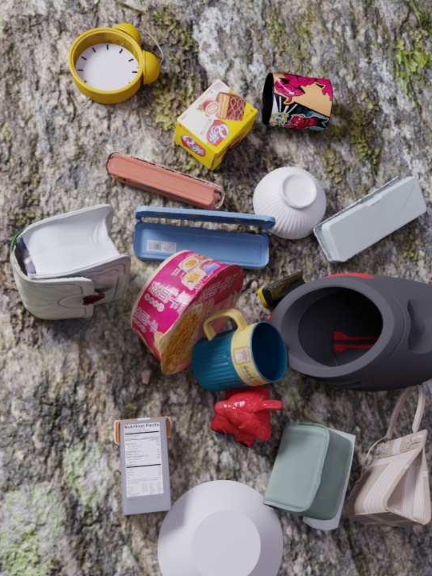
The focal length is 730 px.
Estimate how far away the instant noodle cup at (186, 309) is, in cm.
101.2
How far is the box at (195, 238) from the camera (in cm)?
109.3
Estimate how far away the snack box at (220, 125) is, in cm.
115.1
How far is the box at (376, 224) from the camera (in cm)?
117.5
